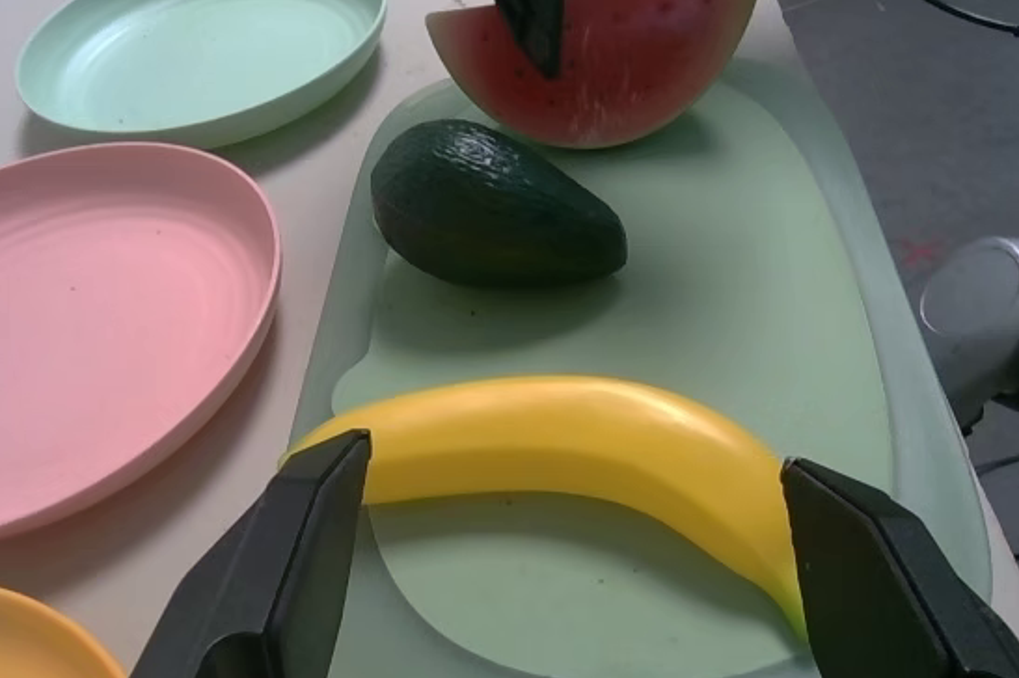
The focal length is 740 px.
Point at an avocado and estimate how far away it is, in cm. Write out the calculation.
Pixel: (470, 203)
Edges: (465, 283), (532, 150)
Size in pixels = √((532 - 465)² + (283 - 150)²) = 149 px
Real size ≈ 5.0 cm
Depth = focal length × real size / size in pixels = 740 × 5.0 / 149 = 24.8 cm
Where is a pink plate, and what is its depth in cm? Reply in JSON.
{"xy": [97, 280], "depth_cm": 29.6}
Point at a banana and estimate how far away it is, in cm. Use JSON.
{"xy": [636, 446], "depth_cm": 19.2}
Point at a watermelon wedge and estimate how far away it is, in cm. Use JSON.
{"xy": [649, 45], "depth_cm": 28.0}
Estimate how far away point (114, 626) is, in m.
0.21
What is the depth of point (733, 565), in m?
0.19
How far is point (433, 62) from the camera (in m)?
0.38
